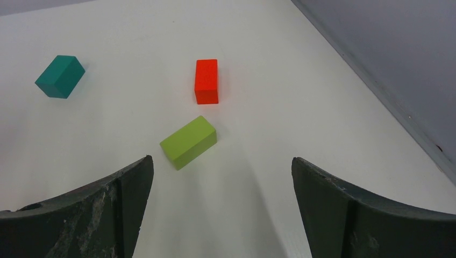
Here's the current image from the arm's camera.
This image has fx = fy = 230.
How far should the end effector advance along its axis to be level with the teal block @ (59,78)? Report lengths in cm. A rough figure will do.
The teal block @ (59,78): 14 centimetres.

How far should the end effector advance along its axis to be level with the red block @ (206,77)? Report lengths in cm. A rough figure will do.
The red block @ (206,77): 13 centimetres.

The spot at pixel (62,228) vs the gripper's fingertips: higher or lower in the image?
In the image, the spot at pixel (62,228) appears lower than the gripper's fingertips.

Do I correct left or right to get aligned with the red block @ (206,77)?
That's left.

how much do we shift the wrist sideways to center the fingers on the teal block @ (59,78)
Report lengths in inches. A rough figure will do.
Approximately 8 inches left.

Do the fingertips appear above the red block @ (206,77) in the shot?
No.

